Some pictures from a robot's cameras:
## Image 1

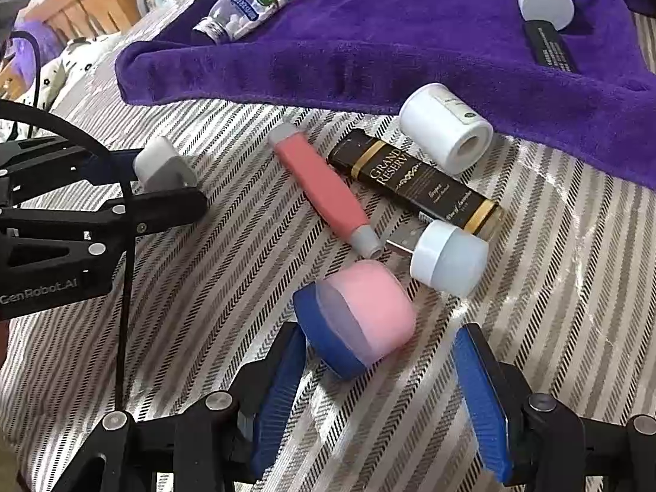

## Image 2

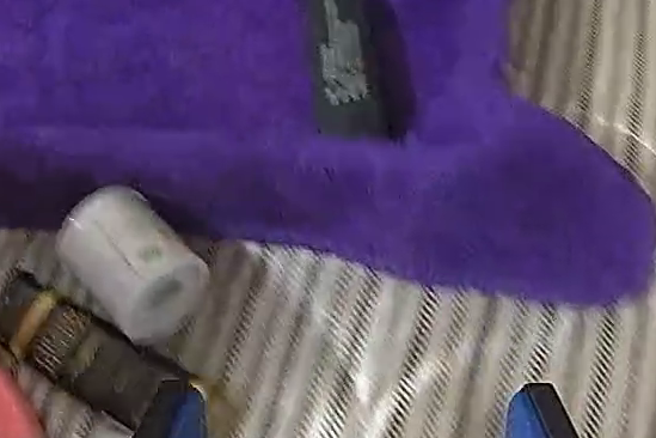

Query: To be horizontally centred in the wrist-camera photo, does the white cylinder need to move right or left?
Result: right
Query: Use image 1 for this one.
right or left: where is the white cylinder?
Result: right
